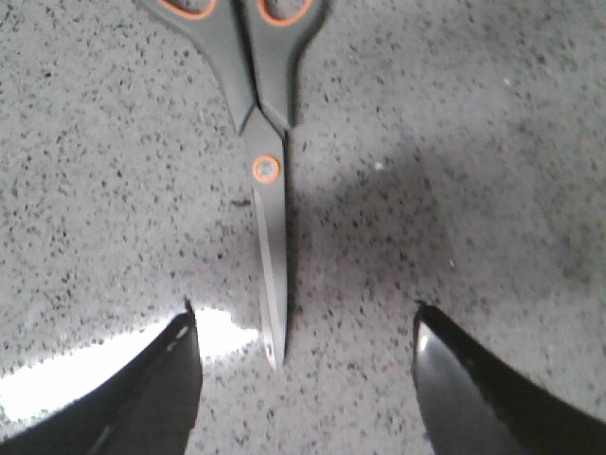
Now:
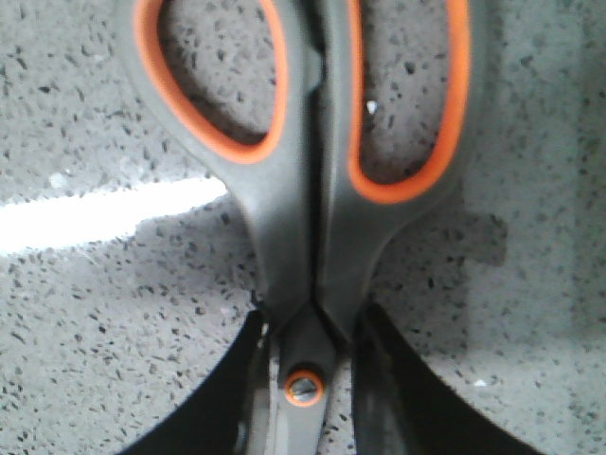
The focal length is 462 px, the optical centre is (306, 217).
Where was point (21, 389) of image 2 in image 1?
[66, 235]
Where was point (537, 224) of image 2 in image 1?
[378, 45]
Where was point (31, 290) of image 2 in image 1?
[70, 156]
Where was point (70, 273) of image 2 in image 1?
[95, 139]
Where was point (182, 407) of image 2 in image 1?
on the gripper
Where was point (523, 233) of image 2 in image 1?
[372, 53]
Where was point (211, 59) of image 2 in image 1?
out of view
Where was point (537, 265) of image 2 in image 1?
[388, 72]
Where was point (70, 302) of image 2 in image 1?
[96, 160]
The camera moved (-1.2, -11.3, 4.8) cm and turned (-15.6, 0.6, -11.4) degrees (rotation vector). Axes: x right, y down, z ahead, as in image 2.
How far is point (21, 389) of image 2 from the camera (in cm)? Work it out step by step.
Same point in image 1: (66, 235)
Lens distortion: small
With the camera's turn undone = (66, 235) rotated by (15.6, -0.6, 11.4) degrees = (64, 56)
Parallax in y = 56 - 389 = -333 px
Pixels from centre = 56 - 217 = -161 px
Depth = (focal length * move down - pixels from centre * move ahead) / parallax = (462 * (-11.3) - (-161) * 4.8) / (-333) = (-5220.6 - (-772.8)) / (-333) = -4447.8 / (-333) = 13.4 cm
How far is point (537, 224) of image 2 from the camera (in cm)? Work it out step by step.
Same point in image 1: (378, 45)
Lens distortion: small
With the camera's turn undone = (378, 45) rotated by (15.6, -0.6, 11.4) degrees = (435, -96)
Parallax in y = -96 - 224 = -320 px
Pixels from centre = -96 - 217 = -313 px
Depth = (focal length * move down - pixels from centre * move ahead) / parallax = (462 * (-11.3) - (-313) * 4.8) / (-320) = (-5220.6 - (-1502.4)) / (-320) = -3718.2 / (-320) = 11.6 cm
